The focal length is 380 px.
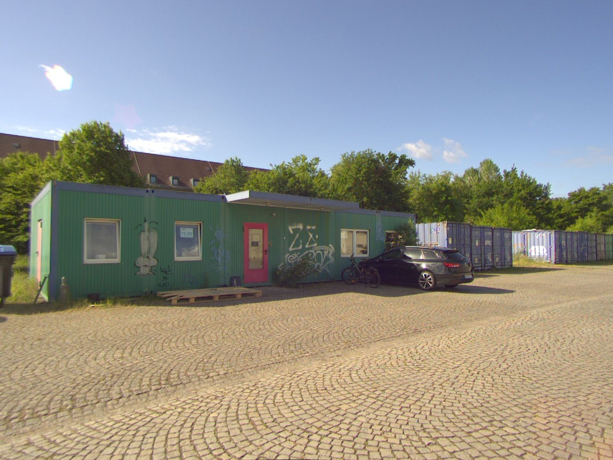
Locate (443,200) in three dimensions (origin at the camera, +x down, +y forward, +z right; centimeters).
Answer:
(-423, 5772, 2062)

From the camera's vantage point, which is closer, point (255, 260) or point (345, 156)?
point (255, 260)

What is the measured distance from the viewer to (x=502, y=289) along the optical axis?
12.4 m

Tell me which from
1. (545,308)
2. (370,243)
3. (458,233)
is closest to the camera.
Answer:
(545,308)

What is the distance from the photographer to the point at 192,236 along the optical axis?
12.0m

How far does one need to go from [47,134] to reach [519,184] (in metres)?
83.8

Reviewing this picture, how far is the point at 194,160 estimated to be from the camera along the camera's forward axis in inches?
3063

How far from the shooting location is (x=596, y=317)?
7.76 meters

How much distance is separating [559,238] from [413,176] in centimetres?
2908

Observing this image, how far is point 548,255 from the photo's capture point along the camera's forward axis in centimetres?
2992

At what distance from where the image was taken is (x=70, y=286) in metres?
9.45

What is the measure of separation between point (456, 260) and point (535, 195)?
6988 centimetres

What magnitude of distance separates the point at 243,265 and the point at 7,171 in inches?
1857

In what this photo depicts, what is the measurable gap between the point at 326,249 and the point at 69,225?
9.22 meters

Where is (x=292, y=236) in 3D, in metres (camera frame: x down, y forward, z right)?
(0.24, 14.34, -0.56)

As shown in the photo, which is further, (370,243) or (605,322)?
(370,243)

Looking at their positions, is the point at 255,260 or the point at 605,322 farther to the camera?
the point at 255,260

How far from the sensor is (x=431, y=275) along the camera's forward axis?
12624 millimetres

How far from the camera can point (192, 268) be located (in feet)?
38.1

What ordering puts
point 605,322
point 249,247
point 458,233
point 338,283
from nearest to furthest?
point 605,322 → point 338,283 → point 249,247 → point 458,233

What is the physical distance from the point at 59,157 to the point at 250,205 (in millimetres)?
29941

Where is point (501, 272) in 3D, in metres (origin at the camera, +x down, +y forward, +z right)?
(1.96, 18.50, 9.34)

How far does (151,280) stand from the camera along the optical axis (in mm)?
10823
